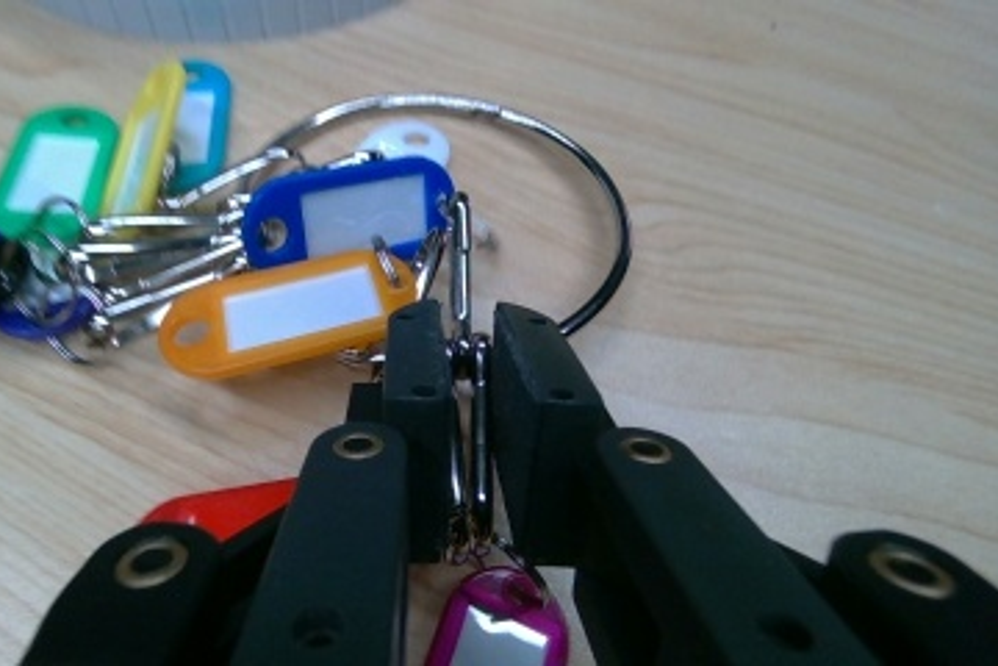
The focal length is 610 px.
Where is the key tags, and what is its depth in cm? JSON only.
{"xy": [306, 270], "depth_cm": 12.4}
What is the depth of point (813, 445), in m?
0.122
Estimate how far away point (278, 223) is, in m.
0.132
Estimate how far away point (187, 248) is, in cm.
13.0
